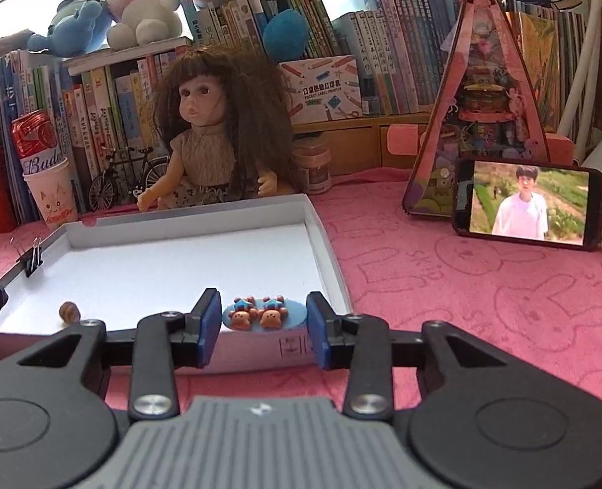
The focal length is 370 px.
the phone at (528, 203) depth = 0.321 meters
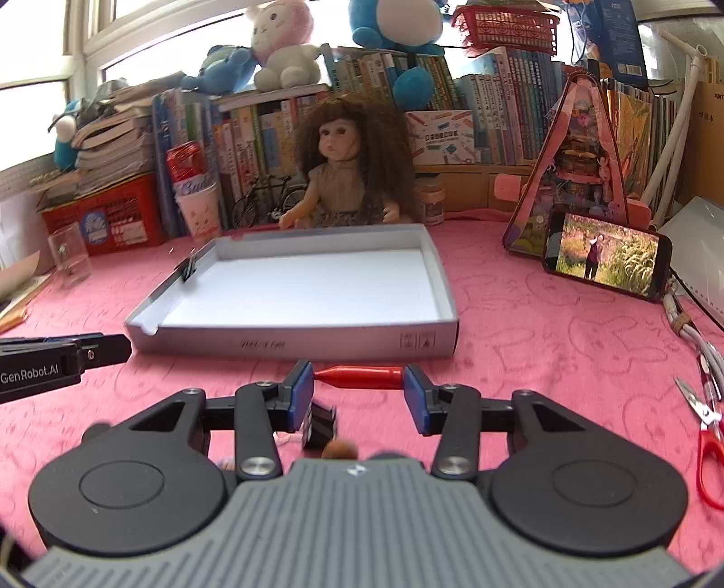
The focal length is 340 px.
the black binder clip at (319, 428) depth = 0.195 meters
